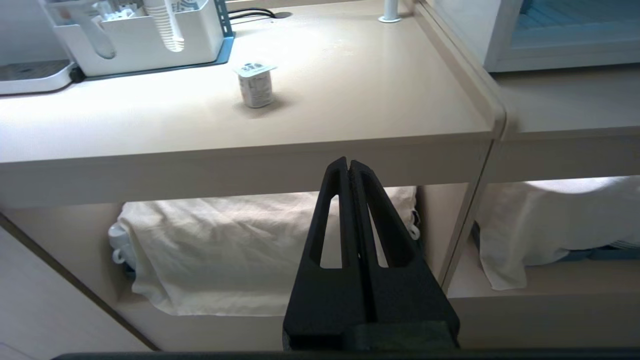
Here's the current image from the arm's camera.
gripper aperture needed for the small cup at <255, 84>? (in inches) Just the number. 2.0
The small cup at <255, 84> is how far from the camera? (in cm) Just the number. 50.2
